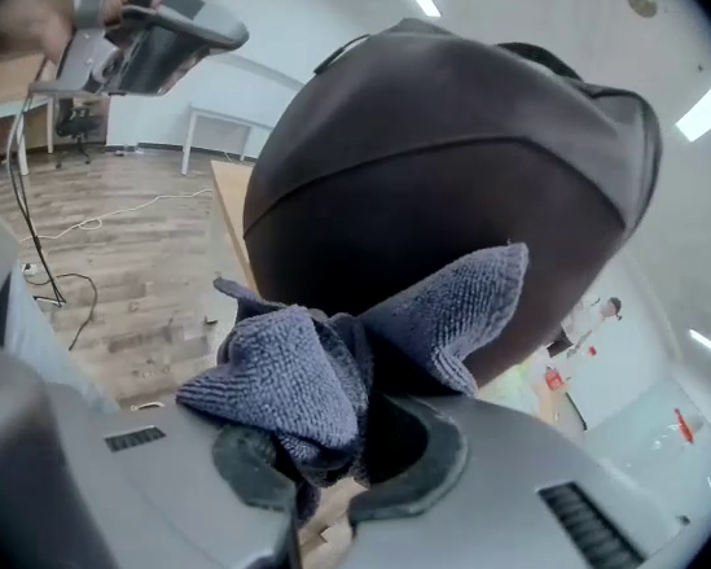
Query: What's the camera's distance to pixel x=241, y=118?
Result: Approx. 154.8 centimetres
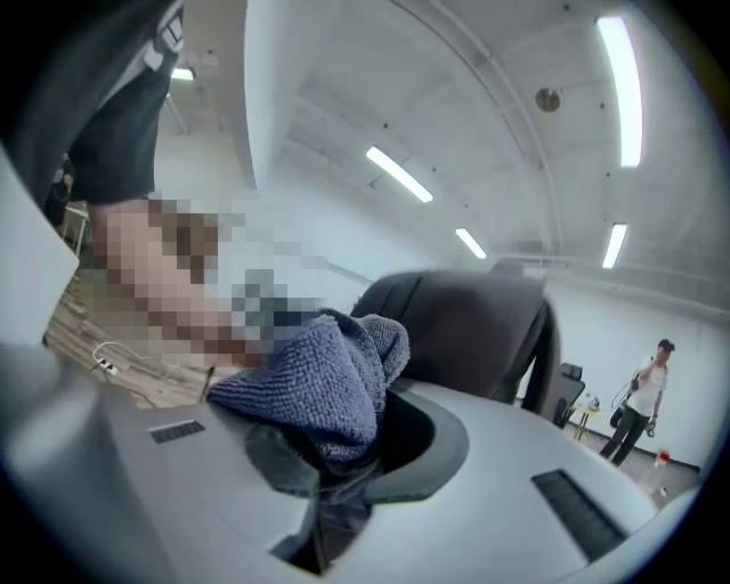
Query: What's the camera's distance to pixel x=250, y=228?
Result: Approx. 264.4 centimetres
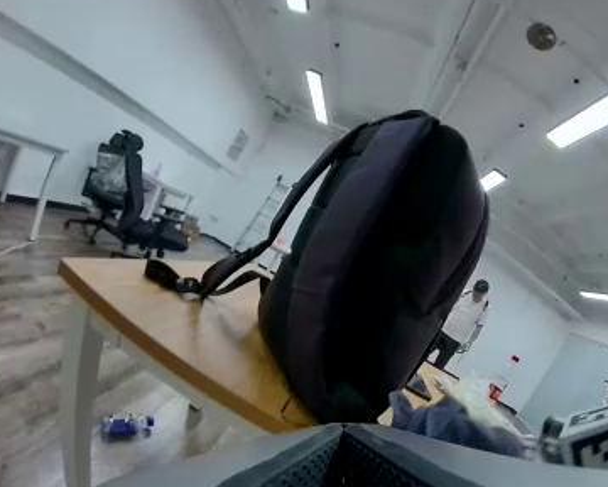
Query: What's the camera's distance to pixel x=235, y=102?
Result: Approx. 434.2 centimetres
